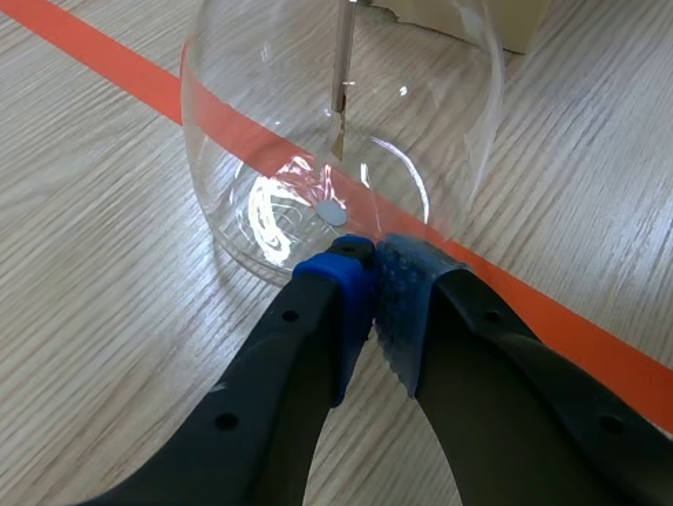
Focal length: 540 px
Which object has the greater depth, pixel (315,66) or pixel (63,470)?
Pixel (315,66) is deeper.
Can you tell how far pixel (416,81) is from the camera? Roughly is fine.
I'd estimate 24 centimeters.
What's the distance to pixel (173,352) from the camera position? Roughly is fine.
Around 17 centimeters.
